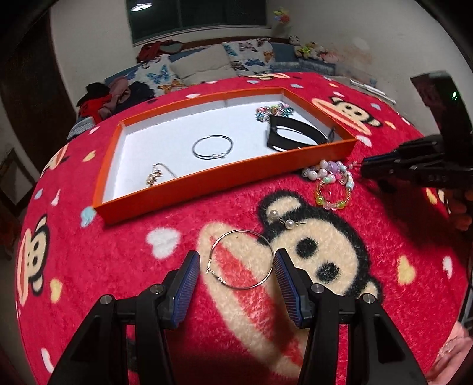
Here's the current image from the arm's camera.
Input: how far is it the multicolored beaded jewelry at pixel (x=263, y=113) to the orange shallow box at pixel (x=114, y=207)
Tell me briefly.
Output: 0.241 metres
